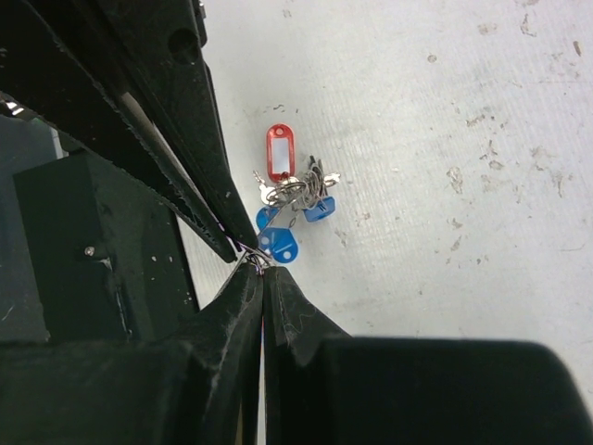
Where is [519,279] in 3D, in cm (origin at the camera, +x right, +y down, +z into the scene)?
(16.9, 4.3, 31.5)

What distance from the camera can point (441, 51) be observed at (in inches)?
13.12

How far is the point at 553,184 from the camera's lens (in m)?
0.320

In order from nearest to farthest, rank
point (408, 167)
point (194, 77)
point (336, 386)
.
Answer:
point (336, 386) < point (194, 77) < point (408, 167)

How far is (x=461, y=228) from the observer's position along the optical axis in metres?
0.321

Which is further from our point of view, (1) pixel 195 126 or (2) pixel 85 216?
(2) pixel 85 216

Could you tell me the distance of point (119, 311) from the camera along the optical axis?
33.1 centimetres

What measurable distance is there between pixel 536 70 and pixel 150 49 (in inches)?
13.10

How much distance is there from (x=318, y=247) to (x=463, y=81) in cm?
17.7

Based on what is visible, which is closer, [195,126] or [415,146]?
[195,126]

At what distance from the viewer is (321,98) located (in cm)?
33.6

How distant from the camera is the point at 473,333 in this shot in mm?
314

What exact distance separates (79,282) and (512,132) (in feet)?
1.240

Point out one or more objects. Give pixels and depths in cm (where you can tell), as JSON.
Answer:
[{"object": "red tag", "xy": [281, 153], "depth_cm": 33.4}, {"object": "keyring", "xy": [251, 258]}]

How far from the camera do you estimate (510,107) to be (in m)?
0.326

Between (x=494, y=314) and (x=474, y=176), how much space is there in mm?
107

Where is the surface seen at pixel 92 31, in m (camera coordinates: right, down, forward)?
(-0.047, -0.044, 0.088)

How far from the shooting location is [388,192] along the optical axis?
327 millimetres
